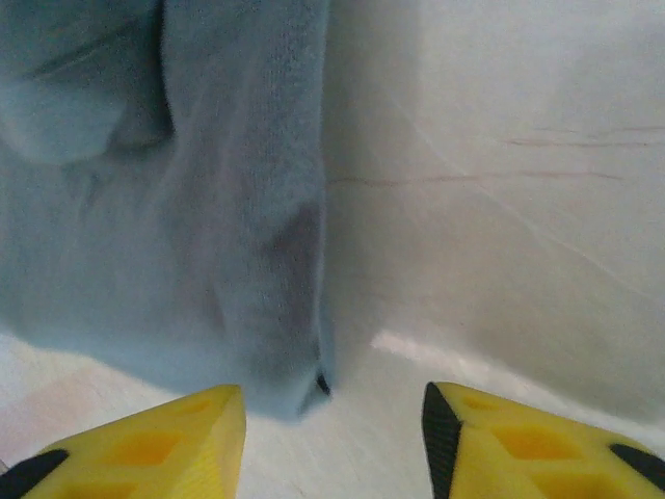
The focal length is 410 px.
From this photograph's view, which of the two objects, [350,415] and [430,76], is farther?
[350,415]

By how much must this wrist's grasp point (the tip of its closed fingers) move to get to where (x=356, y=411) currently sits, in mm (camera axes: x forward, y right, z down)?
(37, 8, 16)

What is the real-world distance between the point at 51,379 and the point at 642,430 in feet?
1.129

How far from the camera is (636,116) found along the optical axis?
0.072 m

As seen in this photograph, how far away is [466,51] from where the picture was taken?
8.4 centimetres

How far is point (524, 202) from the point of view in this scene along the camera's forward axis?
8.6cm

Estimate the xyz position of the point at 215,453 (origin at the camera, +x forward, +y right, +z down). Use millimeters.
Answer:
(75, -21, 38)

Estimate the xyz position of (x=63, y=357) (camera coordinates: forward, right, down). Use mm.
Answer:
(266, -174, 70)

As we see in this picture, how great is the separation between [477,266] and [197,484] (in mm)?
72

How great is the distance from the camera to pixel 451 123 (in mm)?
89

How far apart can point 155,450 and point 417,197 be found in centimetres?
7.6

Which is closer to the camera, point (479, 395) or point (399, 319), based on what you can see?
point (479, 395)

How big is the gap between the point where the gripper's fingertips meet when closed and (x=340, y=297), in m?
0.035

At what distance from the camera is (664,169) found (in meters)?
0.072

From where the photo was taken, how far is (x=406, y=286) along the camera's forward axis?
0.351 ft

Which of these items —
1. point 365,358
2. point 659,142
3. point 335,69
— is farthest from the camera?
point 365,358

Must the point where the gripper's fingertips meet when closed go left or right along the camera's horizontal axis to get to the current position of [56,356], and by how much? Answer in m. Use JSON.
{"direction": "left", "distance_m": 0.185}

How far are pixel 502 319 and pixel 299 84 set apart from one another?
0.230 ft

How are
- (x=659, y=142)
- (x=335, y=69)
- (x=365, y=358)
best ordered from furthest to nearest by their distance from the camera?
(x=365, y=358) > (x=335, y=69) > (x=659, y=142)

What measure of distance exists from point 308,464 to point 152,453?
94 mm

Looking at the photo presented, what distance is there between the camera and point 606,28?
0.232ft

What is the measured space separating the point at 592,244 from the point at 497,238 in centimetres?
1.8

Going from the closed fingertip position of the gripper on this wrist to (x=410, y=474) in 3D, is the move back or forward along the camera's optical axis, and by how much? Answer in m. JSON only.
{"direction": "forward", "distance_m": 0.033}

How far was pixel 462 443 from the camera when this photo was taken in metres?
0.069

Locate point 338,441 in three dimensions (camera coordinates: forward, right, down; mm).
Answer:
(140, 4, 65)

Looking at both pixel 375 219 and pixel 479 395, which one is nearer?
pixel 479 395

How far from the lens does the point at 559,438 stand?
0.067 m
